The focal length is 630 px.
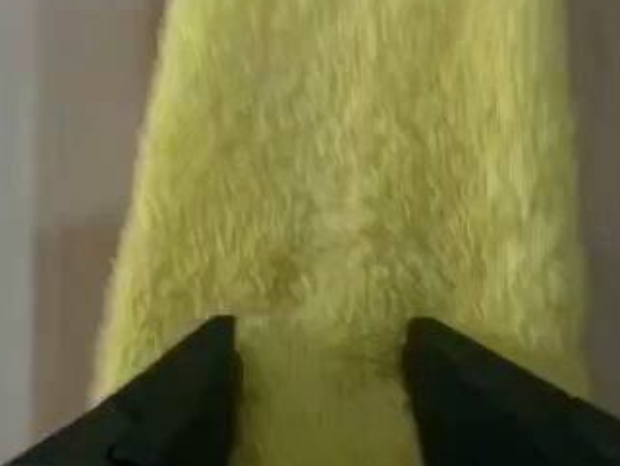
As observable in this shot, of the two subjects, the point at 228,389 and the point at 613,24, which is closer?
the point at 228,389

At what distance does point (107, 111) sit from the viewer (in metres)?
0.161

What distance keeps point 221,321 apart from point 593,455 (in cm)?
5.7

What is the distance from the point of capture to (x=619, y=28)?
140 mm

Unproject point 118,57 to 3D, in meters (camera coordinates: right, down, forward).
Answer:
(-0.052, -0.048, 0.167)

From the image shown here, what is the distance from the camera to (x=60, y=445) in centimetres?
5.9

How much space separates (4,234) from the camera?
0.505ft

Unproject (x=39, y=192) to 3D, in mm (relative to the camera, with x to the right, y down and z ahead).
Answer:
(-69, -10, 156)

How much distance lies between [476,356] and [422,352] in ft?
0.033

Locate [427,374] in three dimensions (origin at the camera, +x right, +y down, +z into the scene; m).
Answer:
(0.017, 0.021, 0.094)

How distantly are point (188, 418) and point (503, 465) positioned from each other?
36 mm

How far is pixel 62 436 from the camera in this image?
0.062 meters

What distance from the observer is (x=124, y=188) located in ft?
0.497

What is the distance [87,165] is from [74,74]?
0.030m

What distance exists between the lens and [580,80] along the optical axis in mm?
137

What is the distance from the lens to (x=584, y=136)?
0.435 ft

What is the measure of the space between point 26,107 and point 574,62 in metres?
0.138

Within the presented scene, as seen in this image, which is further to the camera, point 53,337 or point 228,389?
point 53,337

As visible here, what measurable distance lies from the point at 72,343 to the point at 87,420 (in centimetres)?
8.0

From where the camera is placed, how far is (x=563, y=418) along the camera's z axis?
70mm
